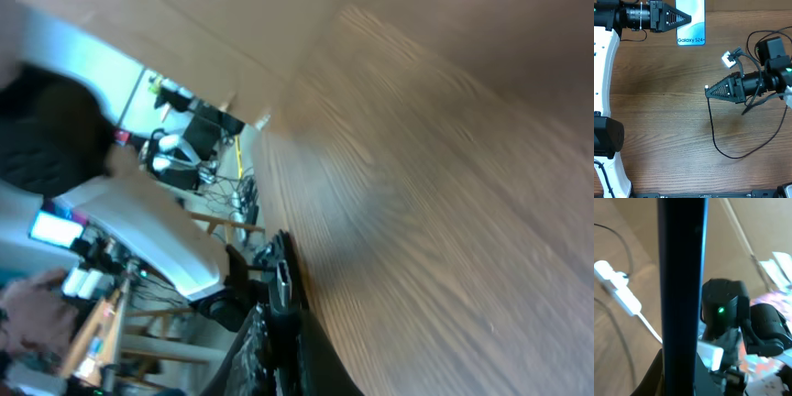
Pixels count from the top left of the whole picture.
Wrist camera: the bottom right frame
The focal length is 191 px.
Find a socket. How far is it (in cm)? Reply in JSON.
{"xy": [614, 286], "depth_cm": 57.5}
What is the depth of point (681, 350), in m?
0.06
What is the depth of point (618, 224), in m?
0.84
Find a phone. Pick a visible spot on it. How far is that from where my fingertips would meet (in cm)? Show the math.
Where the fingertips would meet: at (678, 358), depth ≈ 9.5 cm
Phone: at (681, 273), depth ≈ 5.0 cm
Forward = object depth - fingertip depth = 5.0 - 9.5 = -4.5 cm
Right of the fingertips ≈ 0.1 cm
Down from the fingertips ≈ -3.8 cm
Straight-line distance = √(forward² + right² + down²) = √((-4.5)² + 0.1² + (-3.8)²) = 5.9 cm
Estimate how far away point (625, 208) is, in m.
0.88
